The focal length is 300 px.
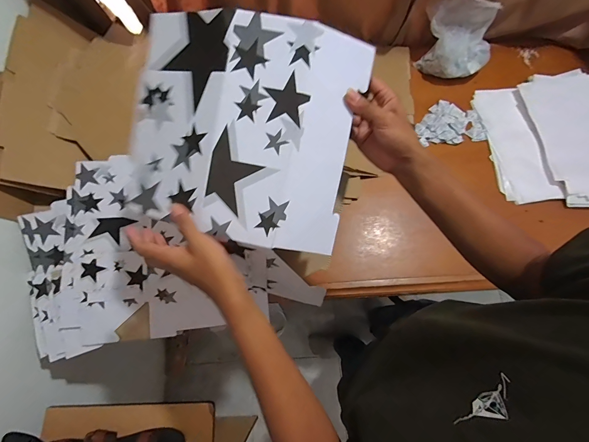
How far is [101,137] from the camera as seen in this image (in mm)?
801

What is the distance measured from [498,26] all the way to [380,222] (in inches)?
30.78

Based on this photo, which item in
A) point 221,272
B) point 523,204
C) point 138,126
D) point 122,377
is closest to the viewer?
point 221,272

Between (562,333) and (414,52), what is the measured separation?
3.240ft

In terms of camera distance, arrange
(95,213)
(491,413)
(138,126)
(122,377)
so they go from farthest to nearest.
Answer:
(122,377) > (95,213) > (138,126) > (491,413)

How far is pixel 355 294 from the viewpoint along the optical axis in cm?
75.7

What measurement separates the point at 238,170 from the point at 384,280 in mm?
526

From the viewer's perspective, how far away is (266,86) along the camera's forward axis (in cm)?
36.6

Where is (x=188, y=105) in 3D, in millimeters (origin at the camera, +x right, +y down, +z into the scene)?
(-142, -155, 400)

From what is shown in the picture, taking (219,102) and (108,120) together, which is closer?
(219,102)

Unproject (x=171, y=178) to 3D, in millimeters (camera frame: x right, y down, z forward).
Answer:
(-169, -58, 411)

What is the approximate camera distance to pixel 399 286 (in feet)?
2.474

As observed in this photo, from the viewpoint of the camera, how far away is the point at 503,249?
0.413m

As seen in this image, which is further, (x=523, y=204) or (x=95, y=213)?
(x=523, y=204)

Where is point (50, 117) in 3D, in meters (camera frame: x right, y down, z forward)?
(-0.605, -0.256, 0.740)

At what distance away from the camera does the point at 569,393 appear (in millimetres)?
197

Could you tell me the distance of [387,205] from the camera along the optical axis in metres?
0.807

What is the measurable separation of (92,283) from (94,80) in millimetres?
563

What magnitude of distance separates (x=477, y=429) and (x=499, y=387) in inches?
1.53

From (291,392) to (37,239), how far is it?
0.721 meters

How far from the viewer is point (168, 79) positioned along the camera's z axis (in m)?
0.414

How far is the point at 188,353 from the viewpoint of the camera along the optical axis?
1.364 meters

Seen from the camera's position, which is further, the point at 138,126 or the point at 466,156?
the point at 466,156
